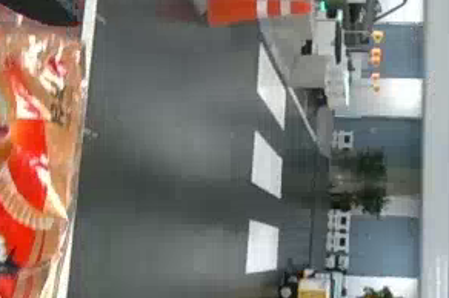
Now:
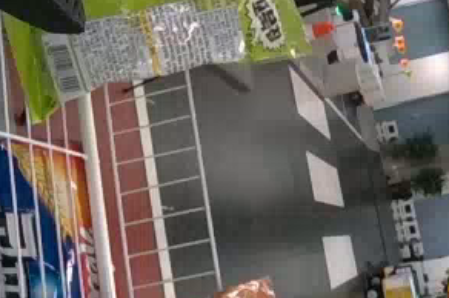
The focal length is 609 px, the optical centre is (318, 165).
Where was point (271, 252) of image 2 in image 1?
[192, 218]
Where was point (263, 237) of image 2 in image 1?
[188, 200]
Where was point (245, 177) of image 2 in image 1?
[184, 135]
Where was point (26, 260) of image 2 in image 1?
out of view
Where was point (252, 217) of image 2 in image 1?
[182, 177]
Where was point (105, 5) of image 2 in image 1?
out of view
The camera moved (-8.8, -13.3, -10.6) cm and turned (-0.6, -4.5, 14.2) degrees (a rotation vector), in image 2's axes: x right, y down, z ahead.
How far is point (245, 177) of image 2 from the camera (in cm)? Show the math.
Match in image 1: (184, 135)
Lens distortion: small
Without the rotation = (184, 135) rotated by (0.6, 4.5, -14.2) degrees = (229, 157)
Disparity in y = 157 - 177 = -20 px
Pixels from centre = 157 - 165 = -8 px
Depth = (focal length · move down - pixels from centre · move ahead) / disparity = (609 · (-13.3) - (-8) · (-10.6)) / (-20) = (-8099.7 - 84.8) / (-20) = -8184.5 / (-20) = 409.2 cm
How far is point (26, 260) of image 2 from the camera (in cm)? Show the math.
Match in image 1: out of view, so can't triangulate
Estimated depth ≈ 45.8 cm
